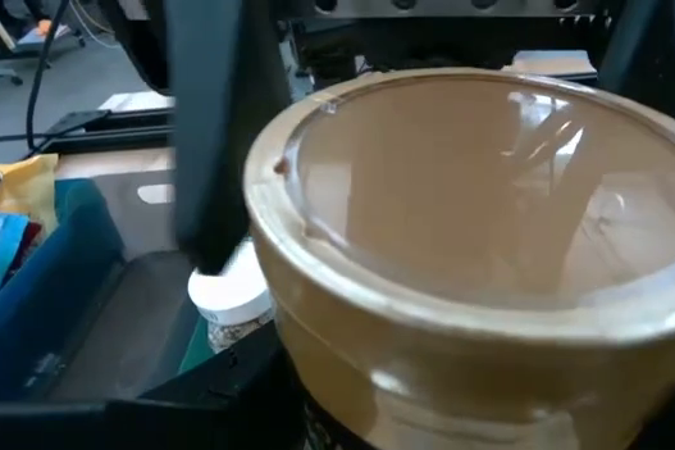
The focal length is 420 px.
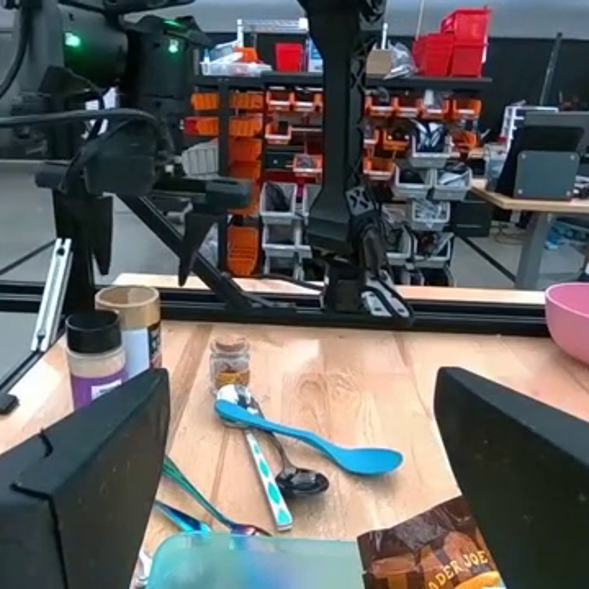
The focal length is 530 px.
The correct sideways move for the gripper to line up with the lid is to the left.
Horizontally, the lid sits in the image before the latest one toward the right.
